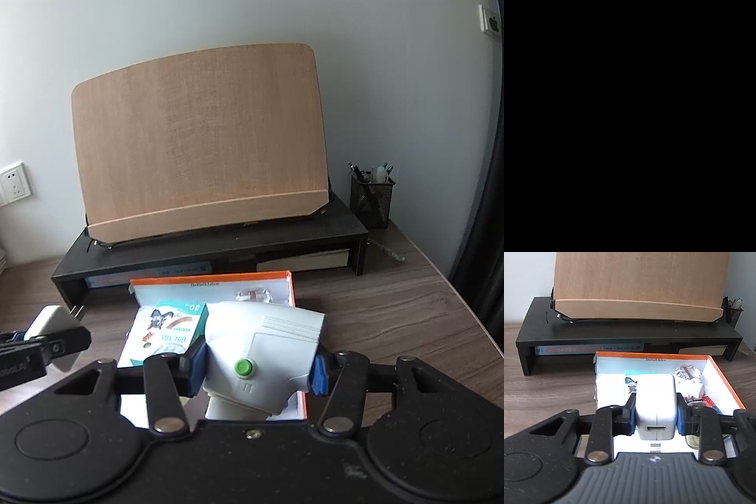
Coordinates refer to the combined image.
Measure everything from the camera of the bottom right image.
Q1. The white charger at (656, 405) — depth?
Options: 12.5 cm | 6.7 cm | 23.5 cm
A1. 12.5 cm

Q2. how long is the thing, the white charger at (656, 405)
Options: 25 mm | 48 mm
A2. 48 mm

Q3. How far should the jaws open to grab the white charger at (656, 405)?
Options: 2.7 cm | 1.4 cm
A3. 2.7 cm

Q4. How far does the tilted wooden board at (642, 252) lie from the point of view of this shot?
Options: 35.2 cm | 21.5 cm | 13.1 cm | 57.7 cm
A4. 35.2 cm

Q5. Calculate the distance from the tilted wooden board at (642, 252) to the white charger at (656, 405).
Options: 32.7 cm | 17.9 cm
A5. 32.7 cm

